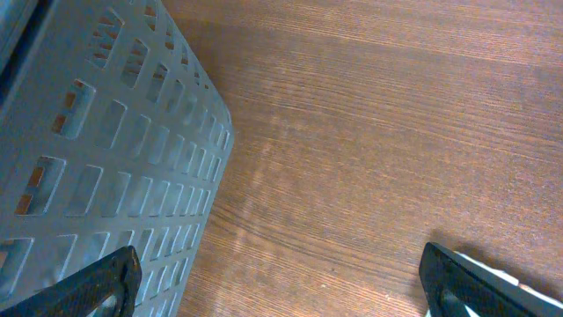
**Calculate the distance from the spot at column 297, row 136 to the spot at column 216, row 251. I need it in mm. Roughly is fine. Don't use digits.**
one hundred seventy-one millimetres

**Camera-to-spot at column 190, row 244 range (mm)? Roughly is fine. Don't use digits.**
three hundred twelve millimetres

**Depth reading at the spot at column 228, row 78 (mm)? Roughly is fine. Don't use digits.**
three hundred ninety-five millimetres

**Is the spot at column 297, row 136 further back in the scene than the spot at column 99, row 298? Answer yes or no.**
yes

